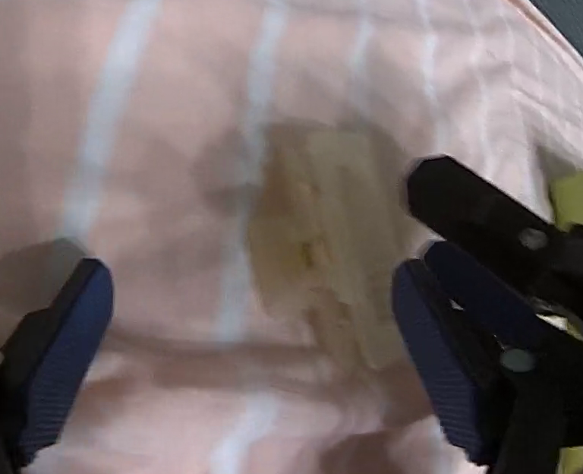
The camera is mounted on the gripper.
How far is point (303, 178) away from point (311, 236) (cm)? 2.5 centimeters
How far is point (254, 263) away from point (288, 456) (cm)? 7.1 centimeters
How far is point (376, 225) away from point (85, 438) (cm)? 15.1 centimeters
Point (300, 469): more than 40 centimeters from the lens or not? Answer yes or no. no
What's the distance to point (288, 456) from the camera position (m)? 0.150 meters
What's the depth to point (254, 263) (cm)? 17.0 centimeters
